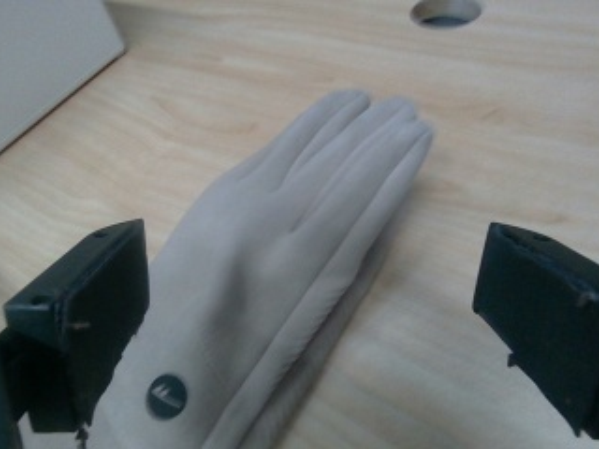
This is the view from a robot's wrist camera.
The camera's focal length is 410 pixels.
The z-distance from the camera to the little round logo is 6 inches.
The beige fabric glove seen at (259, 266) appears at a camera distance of 7 inches.
